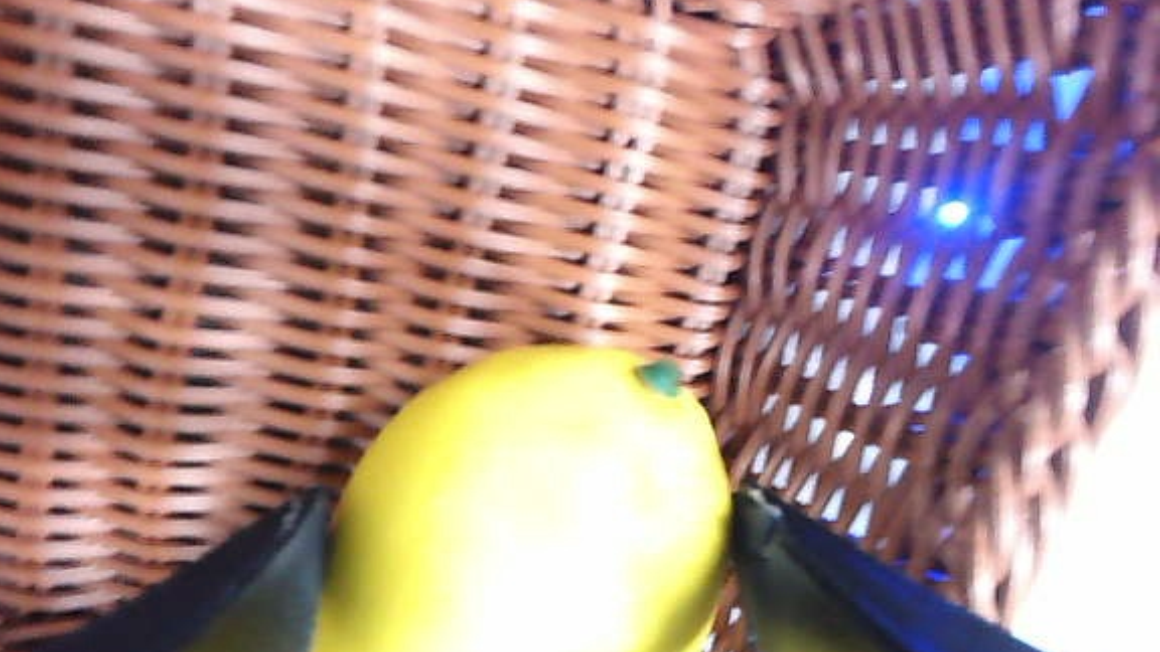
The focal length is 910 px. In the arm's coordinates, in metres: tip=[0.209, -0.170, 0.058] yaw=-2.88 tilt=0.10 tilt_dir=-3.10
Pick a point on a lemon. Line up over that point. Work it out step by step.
Lemon: pixel (518, 572)
Going straight down, the gripper lands at: (538, 548)
Error right in the image ≈ -0.003 m
Error up in the image ≈ 0.003 m
Image right, in the arm's axes = (cos(yaw), sin(yaw)) = (cos(-2.88), sin(-2.88)) = (-0.966, -0.259)
Image up, in the arm's axes = (-sin(yaw), cos(yaw)) = (0.259, -0.966)
Move = error right × image right + error up × image up = -0.003 × (-0.966, -0.259) + 0.003 × (0.259, -0.966) = (0.004, -0.002) m
New position = tip + move = (0.209, -0.170) + (0.004, -0.002) = (0.213, -0.172) m
Distance to move = √(0.004² + (-0.002)²) = 0.004 m
Already lined up (within 0.02 m)? 0.004 < 0.02, so yes
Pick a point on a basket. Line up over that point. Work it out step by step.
Basket: pixel (176, 190)
Going straight down, the gripper lands at: (538, 548)
Error right in the image ≈ -0.051 m
Error up in the image ≈ 0.042 m
Image right, in the arm's axes = (cos(yaw), sin(yaw)) = (cos(-2.88), sin(-2.88)) = (-0.966, -0.259)
Image up, in the arm's axes = (-sin(yaw), cos(yaw)) = (0.259, -0.966)
Move = error right × image right + error up × image up = -0.051 × (-0.966, -0.259) + 0.042 × (0.259, -0.966) = (0.060, -0.027) m
New position = tip + move = (0.209, -0.170) + (0.060, -0.027) = (0.269, -0.197) m
Distance to move = √(0.060² + (-0.027)²) = 0.066 m
Already lined up (within 0.02 m)? 0.066 ≥ 0.02, so no
